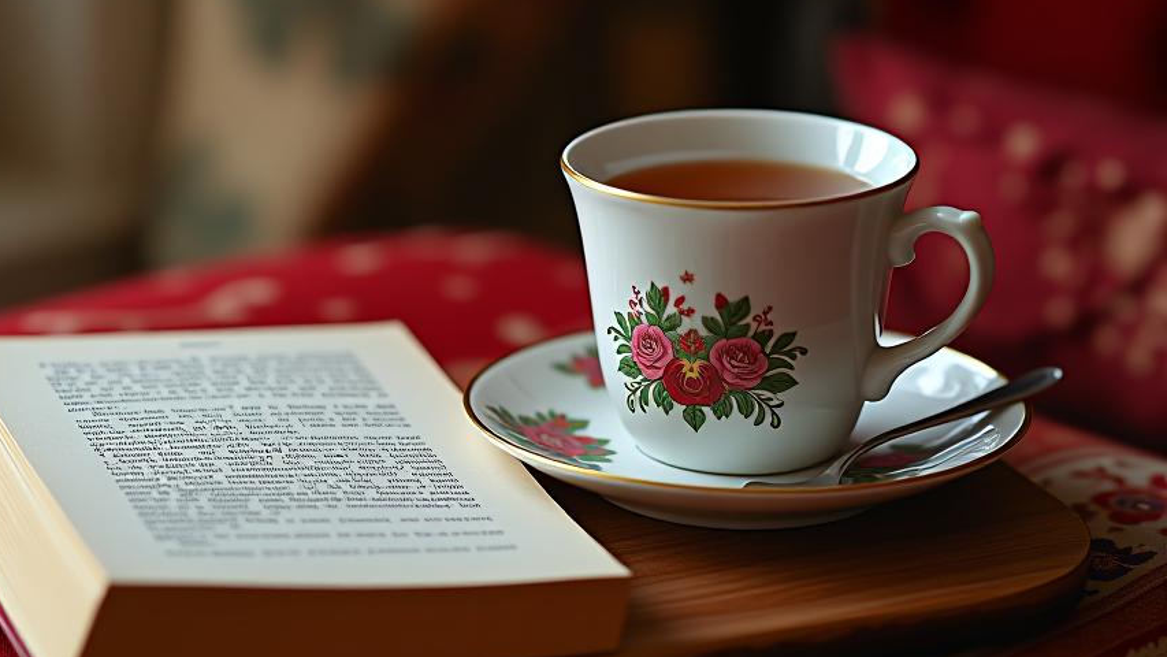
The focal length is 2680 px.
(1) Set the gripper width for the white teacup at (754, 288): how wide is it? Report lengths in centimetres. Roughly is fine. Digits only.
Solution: 9
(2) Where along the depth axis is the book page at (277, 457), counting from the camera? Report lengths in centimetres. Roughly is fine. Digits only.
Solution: 68
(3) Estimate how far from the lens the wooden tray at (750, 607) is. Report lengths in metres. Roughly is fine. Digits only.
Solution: 0.65
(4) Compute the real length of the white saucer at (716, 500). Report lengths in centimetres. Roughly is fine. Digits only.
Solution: 14
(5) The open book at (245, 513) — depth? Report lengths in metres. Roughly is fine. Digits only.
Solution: 0.64
